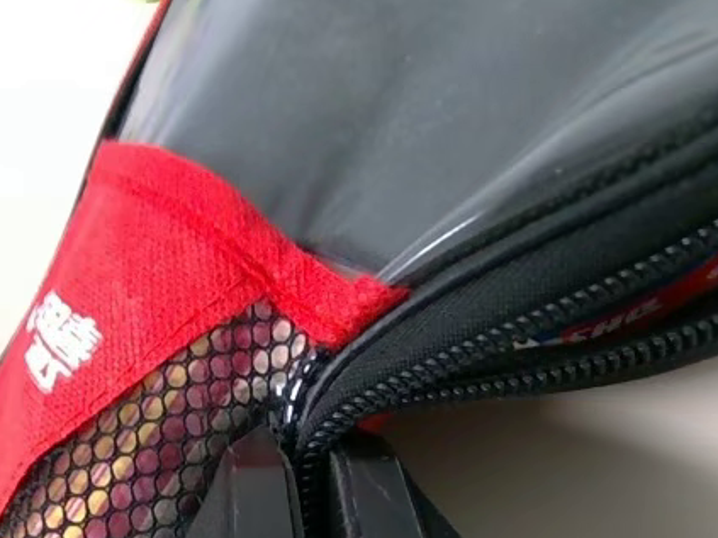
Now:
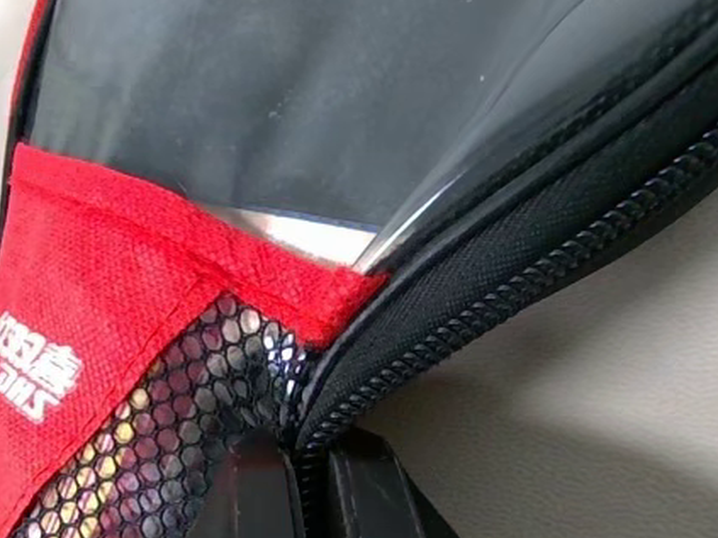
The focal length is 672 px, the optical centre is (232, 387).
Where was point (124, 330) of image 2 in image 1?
moved
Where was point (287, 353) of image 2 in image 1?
moved
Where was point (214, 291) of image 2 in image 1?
moved
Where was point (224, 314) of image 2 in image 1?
moved
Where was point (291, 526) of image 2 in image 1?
on the gripper
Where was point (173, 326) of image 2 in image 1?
moved
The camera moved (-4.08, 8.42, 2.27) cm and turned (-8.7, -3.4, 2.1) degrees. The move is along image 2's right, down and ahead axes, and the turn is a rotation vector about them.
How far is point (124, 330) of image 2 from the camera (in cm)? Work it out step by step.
In image 1: it moved, so can't triangulate
Estimated depth ≈ 11.0 cm
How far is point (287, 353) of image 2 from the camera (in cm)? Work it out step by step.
In image 1: it moved, so can't triangulate
Estimated depth ≈ 9.0 cm
